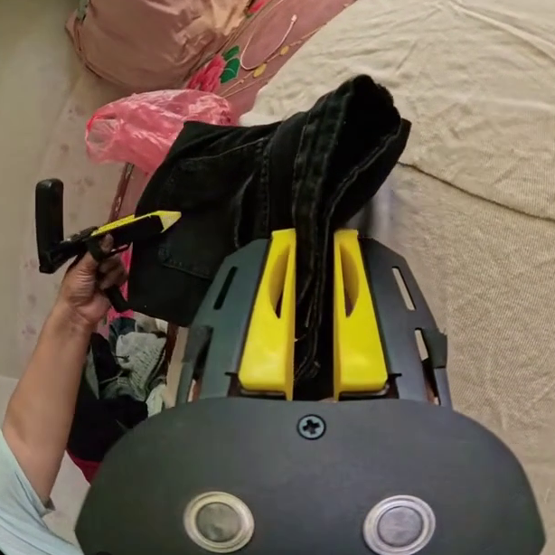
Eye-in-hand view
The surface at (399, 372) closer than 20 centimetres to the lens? Yes.
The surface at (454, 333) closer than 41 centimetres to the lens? Yes.
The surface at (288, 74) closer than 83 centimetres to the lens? Yes.
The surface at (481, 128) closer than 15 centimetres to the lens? No.
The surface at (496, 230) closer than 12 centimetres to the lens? No.
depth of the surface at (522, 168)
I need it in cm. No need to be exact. 16
